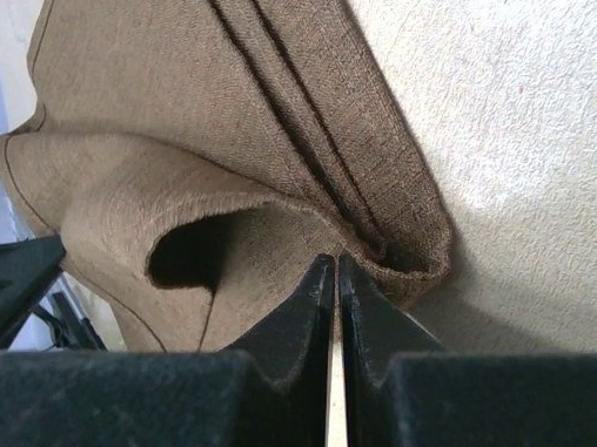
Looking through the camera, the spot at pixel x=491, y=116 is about 107 mm away.
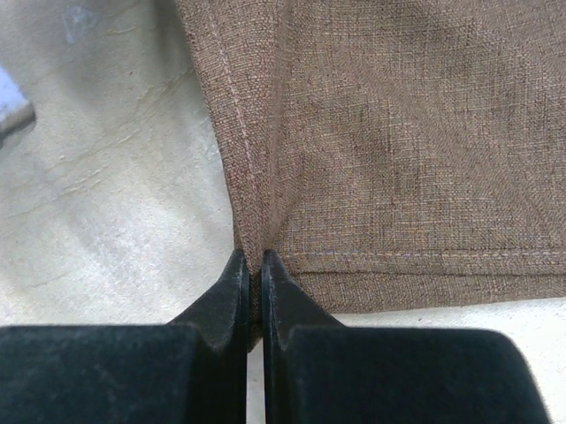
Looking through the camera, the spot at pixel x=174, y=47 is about 163 mm away.
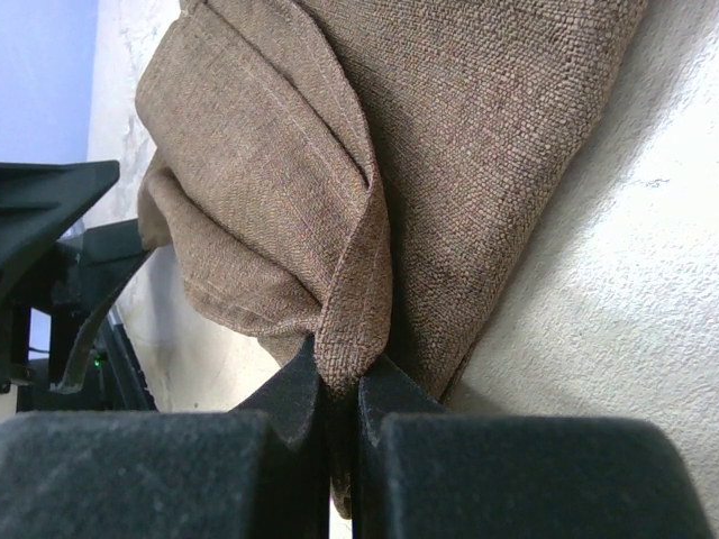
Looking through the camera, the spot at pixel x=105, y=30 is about 463 mm away.
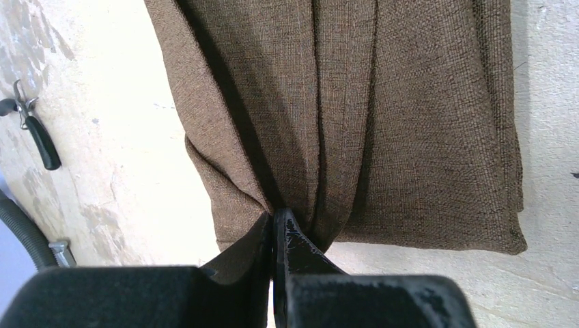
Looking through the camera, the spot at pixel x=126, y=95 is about 224 mm away.
